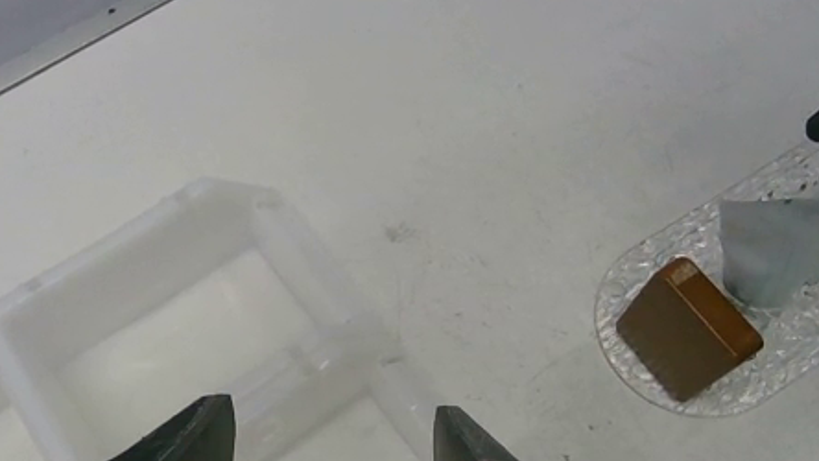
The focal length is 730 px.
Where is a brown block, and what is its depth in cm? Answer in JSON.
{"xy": [688, 329], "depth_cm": 36.1}
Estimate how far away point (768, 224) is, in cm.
31.3
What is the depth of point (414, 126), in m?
0.49
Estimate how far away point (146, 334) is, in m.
0.44
